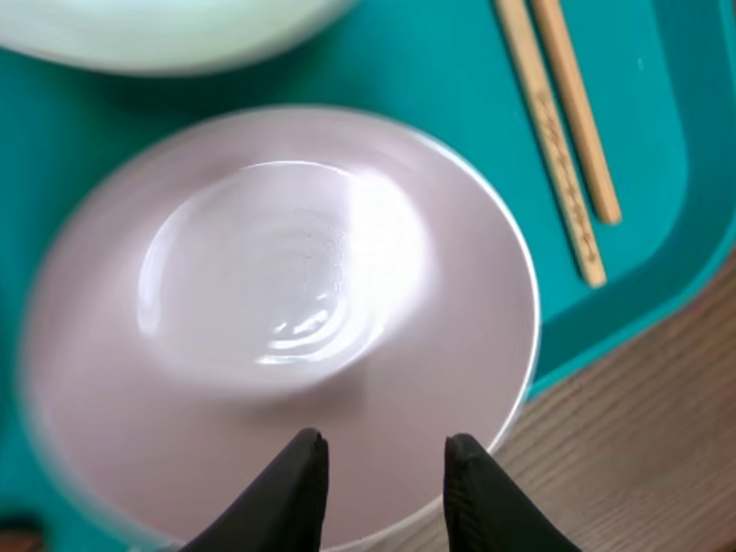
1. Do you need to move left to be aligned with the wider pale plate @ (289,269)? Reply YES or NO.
YES
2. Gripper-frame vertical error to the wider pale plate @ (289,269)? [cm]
0.8 centimeters up
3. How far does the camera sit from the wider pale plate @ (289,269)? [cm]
Roughly 15.0 centimeters
